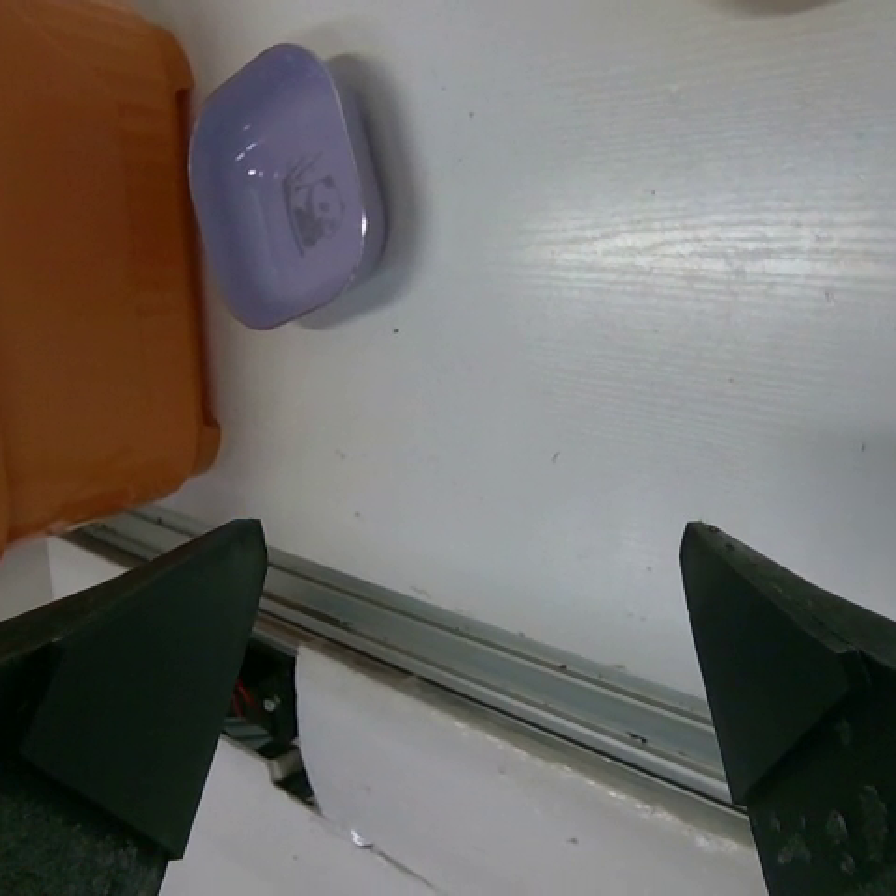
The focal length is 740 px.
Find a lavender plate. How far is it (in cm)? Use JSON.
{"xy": [284, 185], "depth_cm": 45.8}
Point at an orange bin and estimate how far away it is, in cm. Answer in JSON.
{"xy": [43, 368], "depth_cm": 43.0}
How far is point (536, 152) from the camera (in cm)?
35.3
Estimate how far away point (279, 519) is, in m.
0.530
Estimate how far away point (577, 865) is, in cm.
41.4
